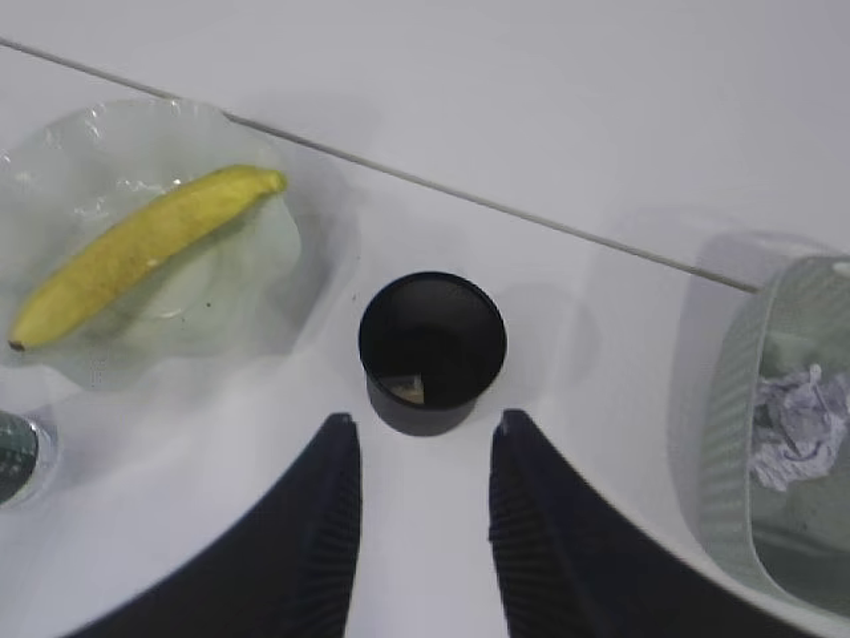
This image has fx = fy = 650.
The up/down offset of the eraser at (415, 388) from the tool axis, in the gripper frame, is 0.165 m down.
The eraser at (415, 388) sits 0.317 m from the gripper's fingertips.
